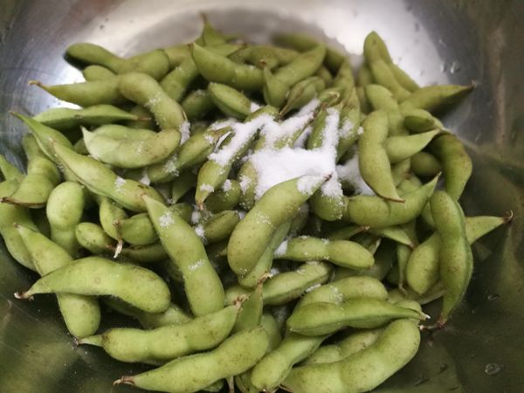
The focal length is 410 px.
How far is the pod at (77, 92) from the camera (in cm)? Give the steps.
Endpoints: (31, 84), (117, 82)
Real size ≈ 4.9 cm
Size in pixels = sqrt((117 - 31)^2 + (84 - 82)^2) = 86 px
Distance = focal length * real size / size in pixels = 410 * 4.9 / 86 = 23.4 cm
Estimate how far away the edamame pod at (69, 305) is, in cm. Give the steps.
Endpoints: (23, 225), (84, 337)
Real size ≈ 5.6 cm
Size in pixels = sqrt((84 - 23)^2 + (337 - 225)^2) = 128 px
Distance = focal length * real size / size in pixels = 410 * 5.6 / 128 = 17.9 cm
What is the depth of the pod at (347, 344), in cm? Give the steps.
Endpoints: (301, 364), (383, 329)
Real size ≈ 4.1 cm
Size in pixels = sqrt((383 - 301)^2 + (364 - 329)^2) = 89 px
Distance = focal length * real size / size in pixels = 410 * 4.1 / 89 = 18.9 cm
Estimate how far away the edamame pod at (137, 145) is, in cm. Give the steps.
Endpoints: (83, 142), (180, 143)
Real size ≈ 4.9 cm
Size in pixels = sqrt((180 - 83)^2 + (143 - 142)^2) = 97 px
Distance = focal length * real size / size in pixels = 410 * 4.9 / 97 = 20.7 cm
